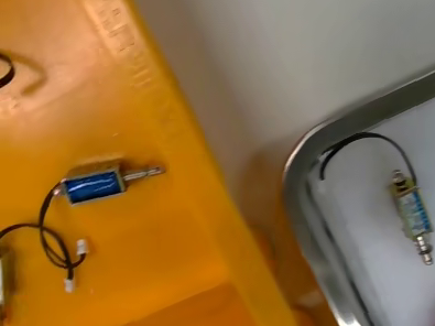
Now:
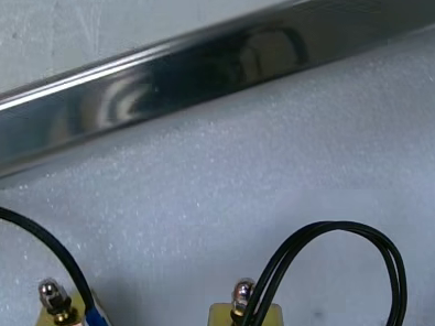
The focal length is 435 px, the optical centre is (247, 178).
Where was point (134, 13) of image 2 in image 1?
[428, 44]
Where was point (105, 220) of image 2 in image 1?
[411, 143]
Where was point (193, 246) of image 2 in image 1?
out of view
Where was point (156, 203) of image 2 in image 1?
out of view
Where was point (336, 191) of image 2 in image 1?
out of view
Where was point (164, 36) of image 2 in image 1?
out of view
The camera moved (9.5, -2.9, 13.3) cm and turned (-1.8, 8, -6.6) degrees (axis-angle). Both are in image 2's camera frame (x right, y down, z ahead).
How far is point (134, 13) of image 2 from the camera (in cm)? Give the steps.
In image 1: (428, 44)
Lens distortion: small
With the camera's turn undone = (428, 44) rotated by (1.8, -8, 6.6) degrees = (376, 53)
Parallax in x = 376 − 134 = 242 px
Pixels from centre = 376 − 247 = 129 px
Depth = (focal length × move right − pixels from centre × move ahead) / parallax = (435 × 9.5 − 129 × 13.3) / 242 = (4132.5 − 1715.7) / 242 = 2416.8 / 242 = 10.0 cm
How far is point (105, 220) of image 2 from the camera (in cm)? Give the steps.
In image 1: (411, 143)
Lens distortion: small
With the camera's turn undone = (411, 143) rotated by (1.8, -8, 6.6) degrees = (349, 146)
Parallax in x = 349 − 105 = 244 px
Pixels from centre = 349 − 247 = 102 px
Depth = (focal length × move right − pixels from centre × move ahead) / parallax = (435 × 9.5 − 102 × 13.3) / 244 = (4132.5 − 1356.6) / 244 = 2775.9 / 244 = 11.4 cm
